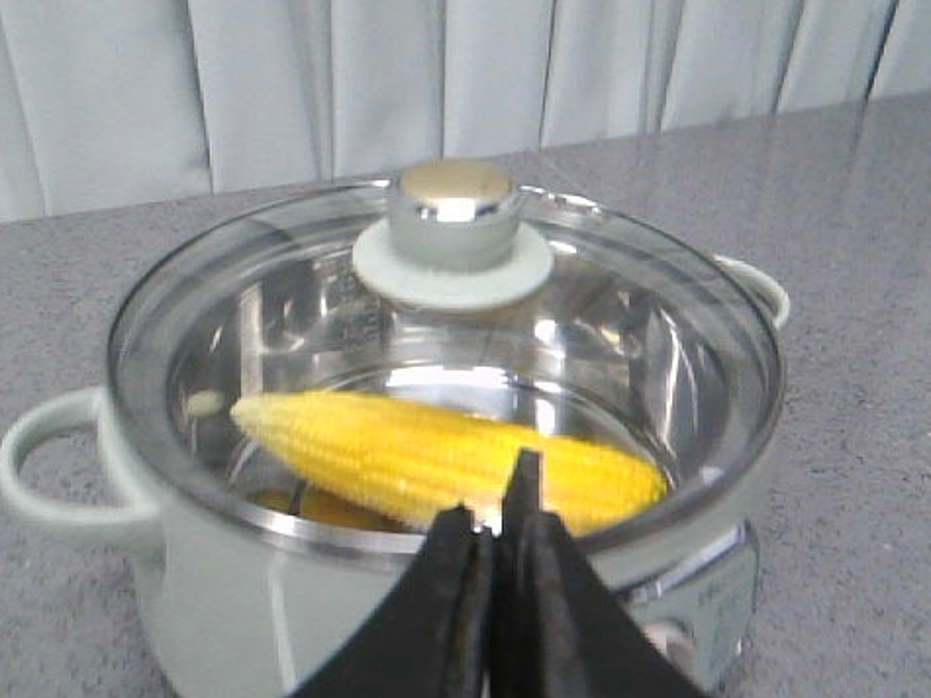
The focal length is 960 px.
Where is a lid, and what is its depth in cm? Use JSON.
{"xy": [600, 363], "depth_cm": 44.2}
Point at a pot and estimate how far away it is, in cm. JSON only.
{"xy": [453, 285], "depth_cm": 31.9}
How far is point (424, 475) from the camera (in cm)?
36.5
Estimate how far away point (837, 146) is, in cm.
90.2
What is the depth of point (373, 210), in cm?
43.5
